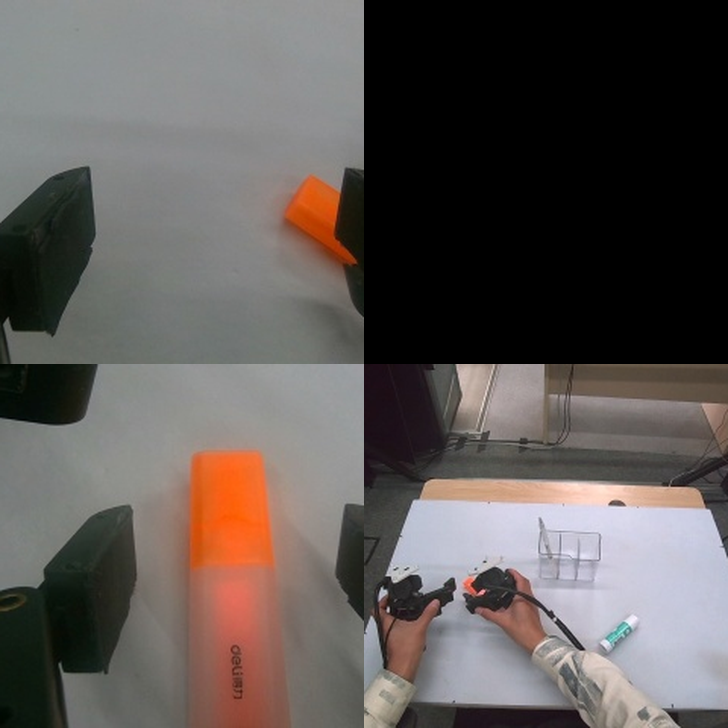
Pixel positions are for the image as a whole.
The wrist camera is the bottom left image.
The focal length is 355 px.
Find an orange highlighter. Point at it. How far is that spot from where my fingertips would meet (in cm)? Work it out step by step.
Where the fingertips would meet: pixel (240, 553), depth ~ 11.2 cm
Orange highlighter: pixel (231, 588), depth ~ 9.4 cm
Ahead = object depth - fingertip depth = 9.4 - 11.2 = -1.8 cm
Right of the fingertips ~ -0.4 cm
Down from the fingertips ~ 0.8 cm
Total distance = sqrt(ahead**2 + right**2 + down**2) = sqrt((-1.8)**2 + (-0.4)**2 + 0.8**2) = 2.0 cm
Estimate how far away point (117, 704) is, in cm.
9.7
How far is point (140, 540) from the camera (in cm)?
11.9
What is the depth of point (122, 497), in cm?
12.6
